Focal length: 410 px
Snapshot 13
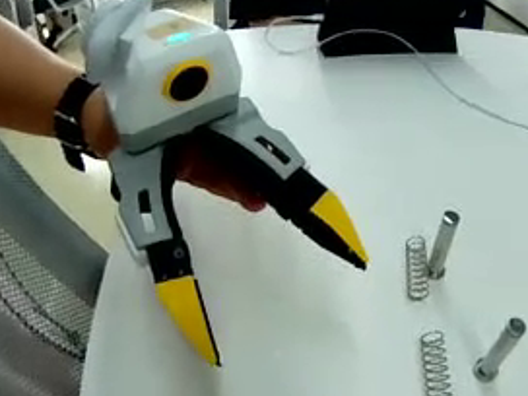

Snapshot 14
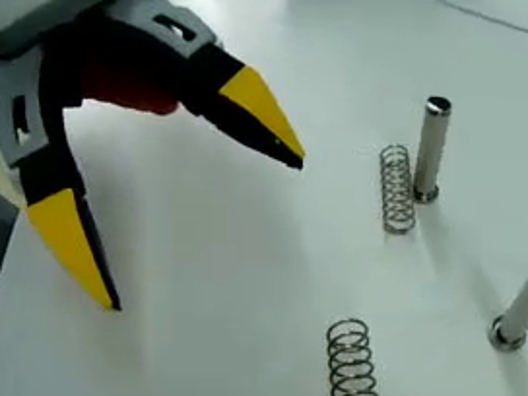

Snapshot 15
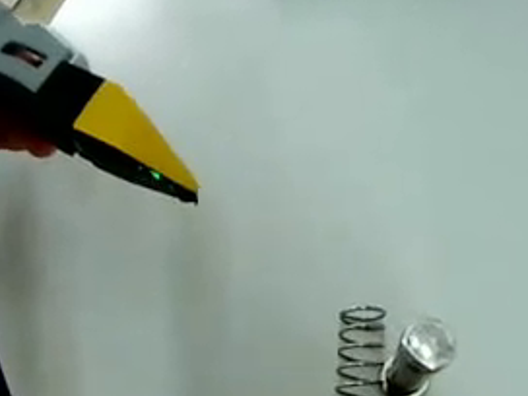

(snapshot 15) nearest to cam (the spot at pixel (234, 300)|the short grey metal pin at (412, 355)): the short grey metal pin at (412, 355)
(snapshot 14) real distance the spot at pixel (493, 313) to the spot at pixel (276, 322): 0.09 metres
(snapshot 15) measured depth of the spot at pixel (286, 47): 0.22 metres
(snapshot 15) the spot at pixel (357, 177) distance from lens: 0.16 metres
